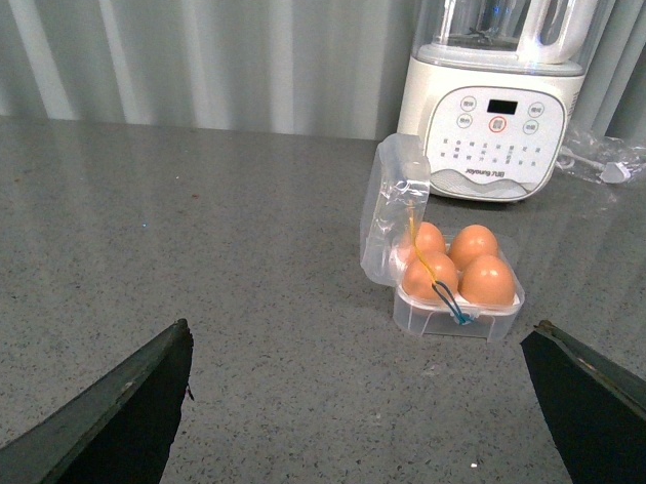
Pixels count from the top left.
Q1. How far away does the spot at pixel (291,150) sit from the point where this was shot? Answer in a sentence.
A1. In this image, the depth of the spot at pixel (291,150) is roughly 70.1 cm.

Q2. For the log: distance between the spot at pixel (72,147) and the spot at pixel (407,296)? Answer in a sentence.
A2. Taking depth into account, the spot at pixel (72,147) and the spot at pixel (407,296) are 61.7 cm apart.

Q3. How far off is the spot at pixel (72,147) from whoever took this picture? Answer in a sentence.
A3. The depth of the spot at pixel (72,147) is 66.1 cm.

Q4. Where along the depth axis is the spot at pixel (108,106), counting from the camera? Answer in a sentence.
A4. Relative to the camera, the spot at pixel (108,106) sits at a depth of 77.4 cm.

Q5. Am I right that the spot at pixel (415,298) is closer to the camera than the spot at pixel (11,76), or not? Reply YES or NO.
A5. YES.

